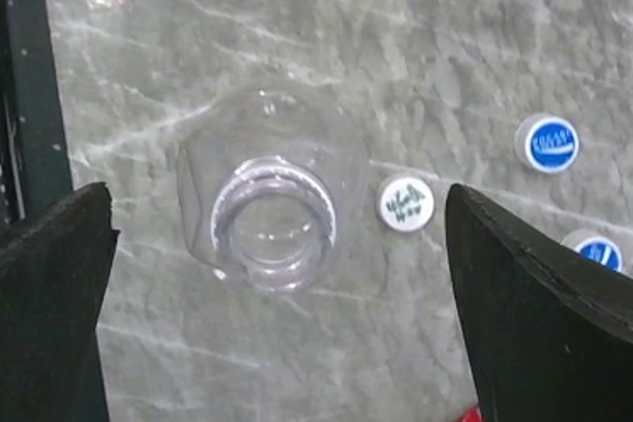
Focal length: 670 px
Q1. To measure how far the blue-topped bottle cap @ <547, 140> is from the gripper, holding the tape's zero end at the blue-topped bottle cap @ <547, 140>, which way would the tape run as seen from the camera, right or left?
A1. Left

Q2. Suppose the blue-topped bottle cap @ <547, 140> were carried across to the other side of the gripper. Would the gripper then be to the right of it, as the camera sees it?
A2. Yes

